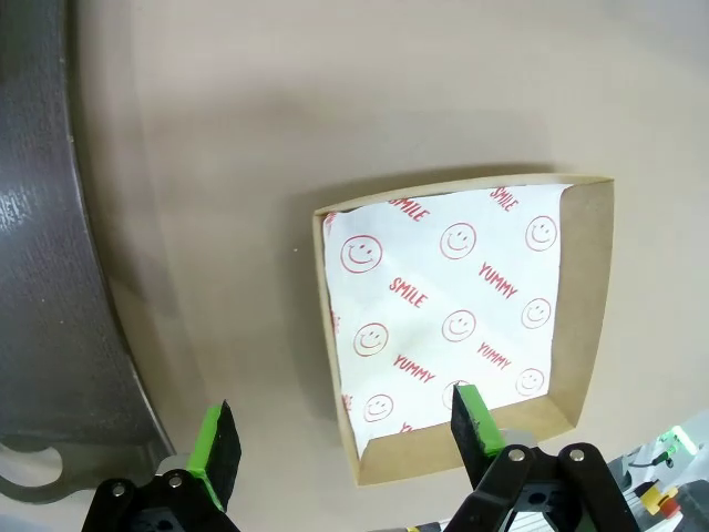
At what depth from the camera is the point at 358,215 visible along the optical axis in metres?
0.160

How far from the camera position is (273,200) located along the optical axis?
170 mm

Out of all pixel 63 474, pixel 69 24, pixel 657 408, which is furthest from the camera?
pixel 657 408

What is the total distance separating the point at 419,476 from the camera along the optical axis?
19.3 cm

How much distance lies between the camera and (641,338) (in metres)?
0.231

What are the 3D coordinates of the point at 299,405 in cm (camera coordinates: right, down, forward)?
(-2.6, 7.0, 20.7)

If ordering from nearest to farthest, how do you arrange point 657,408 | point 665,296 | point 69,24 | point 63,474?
point 69,24
point 63,474
point 665,296
point 657,408

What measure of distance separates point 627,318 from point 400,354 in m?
0.163

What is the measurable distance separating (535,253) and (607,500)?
5.29 inches

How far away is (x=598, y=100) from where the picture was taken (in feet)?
0.557

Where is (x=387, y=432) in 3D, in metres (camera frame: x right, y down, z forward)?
(0.022, 0.088, 0.210)

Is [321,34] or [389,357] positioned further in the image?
[389,357]

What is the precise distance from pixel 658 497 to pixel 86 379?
0.943m

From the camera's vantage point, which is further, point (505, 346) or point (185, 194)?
point (505, 346)

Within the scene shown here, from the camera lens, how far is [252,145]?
0.528 feet

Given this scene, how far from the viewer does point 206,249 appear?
17.4 centimetres

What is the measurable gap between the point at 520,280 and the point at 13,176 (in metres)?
0.251

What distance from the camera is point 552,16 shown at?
0.500ft

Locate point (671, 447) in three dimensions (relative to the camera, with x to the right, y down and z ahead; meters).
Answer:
(0.547, 0.291, 0.471)

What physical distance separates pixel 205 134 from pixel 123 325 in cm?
10.2

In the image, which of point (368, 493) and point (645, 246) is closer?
point (645, 246)

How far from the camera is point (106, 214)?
16.1 cm

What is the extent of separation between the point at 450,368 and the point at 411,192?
0.324ft
